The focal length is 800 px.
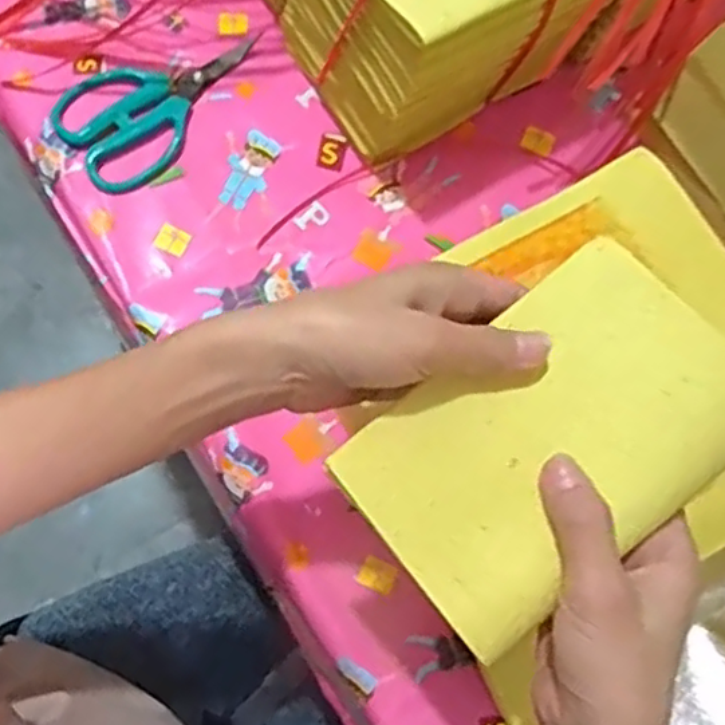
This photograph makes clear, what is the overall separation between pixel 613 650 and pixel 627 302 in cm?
14.4

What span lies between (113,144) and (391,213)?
192 millimetres

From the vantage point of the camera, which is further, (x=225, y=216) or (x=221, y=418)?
(x=225, y=216)

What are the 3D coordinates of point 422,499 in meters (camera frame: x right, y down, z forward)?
(0.024, 0.058, 0.344)

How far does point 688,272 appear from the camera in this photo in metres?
0.49

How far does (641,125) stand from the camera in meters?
0.57

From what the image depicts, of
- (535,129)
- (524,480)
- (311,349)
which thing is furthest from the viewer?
(535,129)

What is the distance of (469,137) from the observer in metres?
0.57

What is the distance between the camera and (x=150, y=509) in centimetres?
119.9

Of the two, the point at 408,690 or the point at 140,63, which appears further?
the point at 140,63

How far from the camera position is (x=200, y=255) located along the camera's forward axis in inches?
20.17

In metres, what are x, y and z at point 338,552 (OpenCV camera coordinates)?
(-0.016, 0.114, 0.477)

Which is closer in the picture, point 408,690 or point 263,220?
point 408,690

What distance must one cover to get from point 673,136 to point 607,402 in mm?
277

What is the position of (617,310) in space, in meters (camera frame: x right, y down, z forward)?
(0.106, -0.022, 0.367)

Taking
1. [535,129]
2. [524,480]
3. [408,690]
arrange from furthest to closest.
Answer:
[535,129] > [408,690] > [524,480]

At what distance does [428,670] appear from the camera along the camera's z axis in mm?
467

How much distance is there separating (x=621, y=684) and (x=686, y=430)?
4.17 inches

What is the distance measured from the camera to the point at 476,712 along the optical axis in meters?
0.47

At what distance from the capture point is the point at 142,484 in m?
1.20

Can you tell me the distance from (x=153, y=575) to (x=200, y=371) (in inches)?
14.73

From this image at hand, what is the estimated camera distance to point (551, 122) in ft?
1.92

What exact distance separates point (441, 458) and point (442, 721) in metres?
0.20
